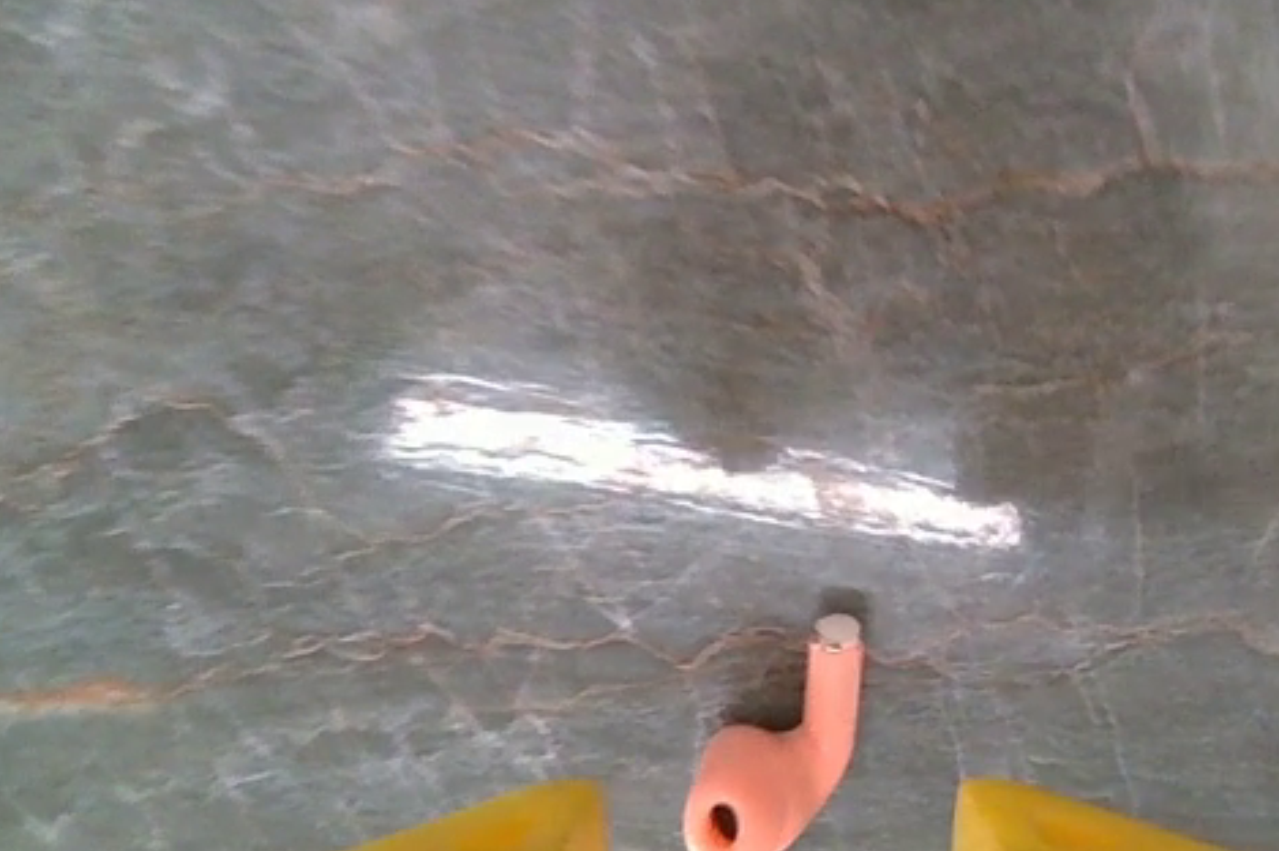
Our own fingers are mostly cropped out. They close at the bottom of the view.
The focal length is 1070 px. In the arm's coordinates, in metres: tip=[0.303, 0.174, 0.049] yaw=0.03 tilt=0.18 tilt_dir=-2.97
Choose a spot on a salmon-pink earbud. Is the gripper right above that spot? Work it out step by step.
Salmon-pink earbud: at (773, 778)
Where the gripper would land: (832, 608)
Gap right in the image ≈ -0.004 m
Gap up in the image ≈ -0.016 m
Image right, in the arm's axes = (cos(yaw), sin(yaw)) = (cos(0.03), sin(0.03)) = (1.000, 0.030)
Image up, in the arm's axes = (-sin(yaw), cos(yaw)) = (-0.030, 1.000)
Move = gap right · image right + gap up · image up = -0.004 · (1.000, 0.030) + (-0.016) · (-0.030, 1.000) = (-0.004, -0.016) m
Goal = tip + move = (0.303, 0.174) + (-0.004, -0.016) = (0.299, 0.158) m
Distance to move = √((-0.004)² + (-0.016)²) = 0.016 m
Lined up (within 0.02 m)? 0.016 < 0.02, so yes
